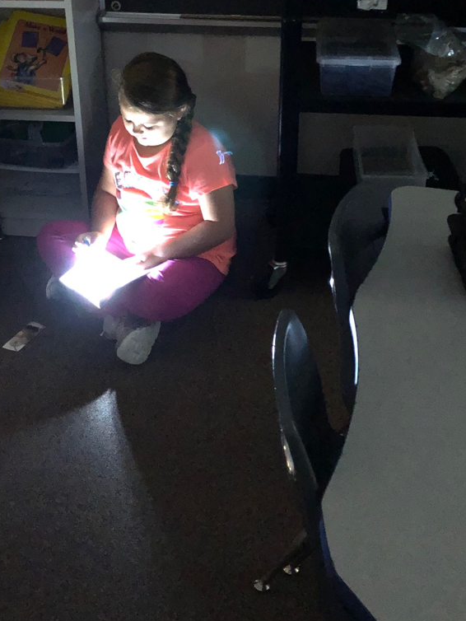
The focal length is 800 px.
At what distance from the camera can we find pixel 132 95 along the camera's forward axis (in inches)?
80.2

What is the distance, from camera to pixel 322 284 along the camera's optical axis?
2.66 m

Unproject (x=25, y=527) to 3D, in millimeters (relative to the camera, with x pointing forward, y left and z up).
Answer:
(1832, 468, -486)

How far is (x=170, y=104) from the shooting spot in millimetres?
2048

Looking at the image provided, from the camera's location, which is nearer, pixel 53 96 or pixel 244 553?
pixel 244 553

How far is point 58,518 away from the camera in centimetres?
186

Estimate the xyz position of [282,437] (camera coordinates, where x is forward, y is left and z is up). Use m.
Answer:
(1.10, -0.06, -0.17)

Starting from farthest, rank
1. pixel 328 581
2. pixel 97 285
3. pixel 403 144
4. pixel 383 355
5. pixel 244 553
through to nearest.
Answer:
pixel 403 144 > pixel 97 285 > pixel 244 553 > pixel 383 355 > pixel 328 581

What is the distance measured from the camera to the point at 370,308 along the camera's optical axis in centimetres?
133

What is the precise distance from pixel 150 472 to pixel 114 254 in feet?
2.39

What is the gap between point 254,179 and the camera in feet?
9.81

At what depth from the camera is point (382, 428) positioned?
1.10 metres

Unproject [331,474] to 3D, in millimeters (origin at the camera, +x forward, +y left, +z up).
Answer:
(1109, -129, -216)

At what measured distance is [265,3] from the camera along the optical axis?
255 cm

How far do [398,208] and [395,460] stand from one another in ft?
2.29

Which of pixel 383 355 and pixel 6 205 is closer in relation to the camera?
pixel 383 355

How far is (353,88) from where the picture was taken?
2.26 m

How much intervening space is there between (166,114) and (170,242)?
39cm

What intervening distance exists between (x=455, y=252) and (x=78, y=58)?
5.04ft

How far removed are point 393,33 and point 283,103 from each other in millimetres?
436

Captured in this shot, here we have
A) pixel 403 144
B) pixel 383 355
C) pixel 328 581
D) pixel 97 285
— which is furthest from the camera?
pixel 403 144

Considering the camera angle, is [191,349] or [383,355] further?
[191,349]

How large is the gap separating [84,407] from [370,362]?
113 cm
